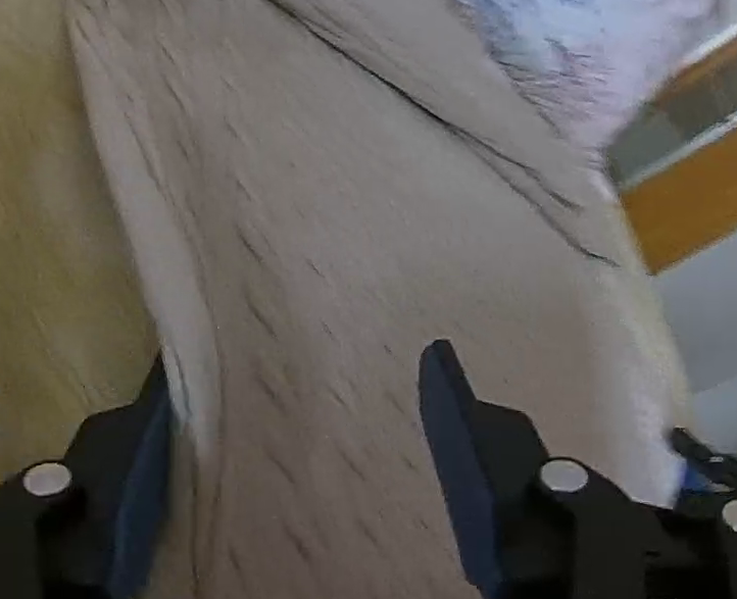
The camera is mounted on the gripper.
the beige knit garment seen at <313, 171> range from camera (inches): 8.1
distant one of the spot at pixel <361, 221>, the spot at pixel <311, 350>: spot at pixel <361, 221>
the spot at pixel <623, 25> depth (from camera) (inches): 22.0
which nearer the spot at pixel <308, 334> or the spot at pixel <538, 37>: spot at pixel <308, 334>
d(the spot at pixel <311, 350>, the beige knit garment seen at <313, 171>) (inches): 2.7
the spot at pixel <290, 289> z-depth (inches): 6.5
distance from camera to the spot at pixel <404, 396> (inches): 7.5
